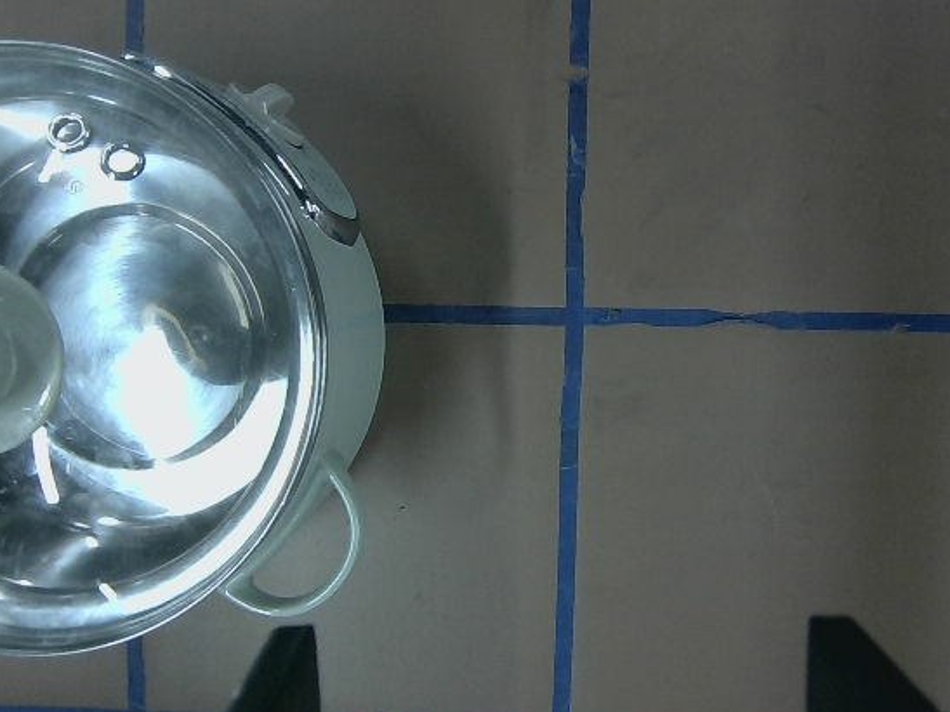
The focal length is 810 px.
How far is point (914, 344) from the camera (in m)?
0.44
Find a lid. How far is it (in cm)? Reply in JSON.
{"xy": [105, 181], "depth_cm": 35.5}
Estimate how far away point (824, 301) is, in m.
0.44
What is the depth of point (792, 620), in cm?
45.0
